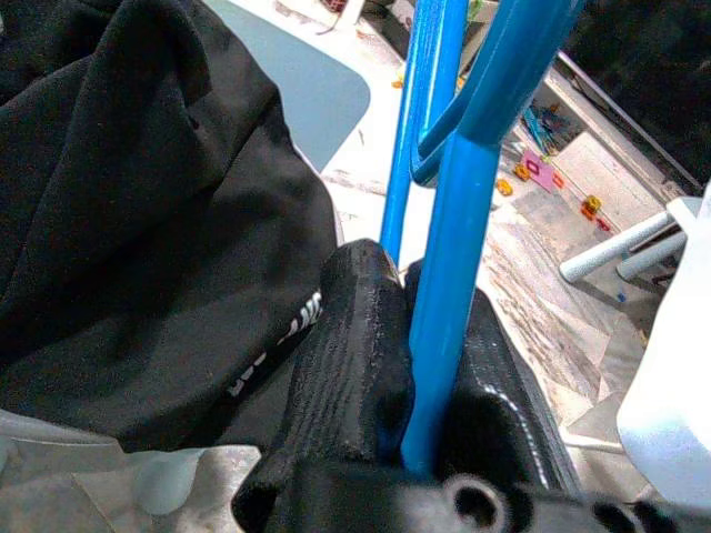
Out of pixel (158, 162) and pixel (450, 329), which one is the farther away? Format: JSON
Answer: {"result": "pixel (158, 162)"}
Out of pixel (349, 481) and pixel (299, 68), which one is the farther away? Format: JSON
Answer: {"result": "pixel (299, 68)"}
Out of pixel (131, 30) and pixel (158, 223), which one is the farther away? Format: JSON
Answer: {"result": "pixel (158, 223)"}
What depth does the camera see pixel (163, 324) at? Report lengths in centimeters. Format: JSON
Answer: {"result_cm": 24.1}
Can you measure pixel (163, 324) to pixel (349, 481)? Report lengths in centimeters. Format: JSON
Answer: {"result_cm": 20.8}
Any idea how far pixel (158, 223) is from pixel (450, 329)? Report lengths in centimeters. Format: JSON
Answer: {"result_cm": 22.1}
